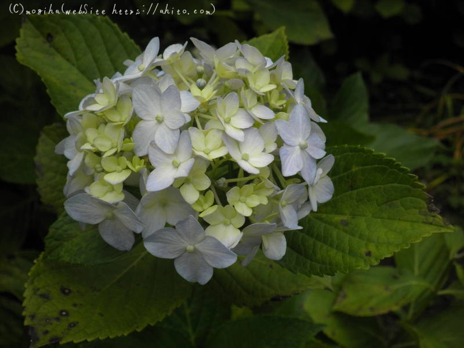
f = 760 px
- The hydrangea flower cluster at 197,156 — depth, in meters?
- It's about 0.363 m away.
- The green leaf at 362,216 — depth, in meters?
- It's about 0.408 m away.
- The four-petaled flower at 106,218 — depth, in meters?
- It's about 0.376 m away.
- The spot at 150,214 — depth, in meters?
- It's about 0.370 m away.
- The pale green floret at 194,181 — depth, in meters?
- It's about 0.363 m away.
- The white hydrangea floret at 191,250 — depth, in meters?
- It's about 0.361 m away.
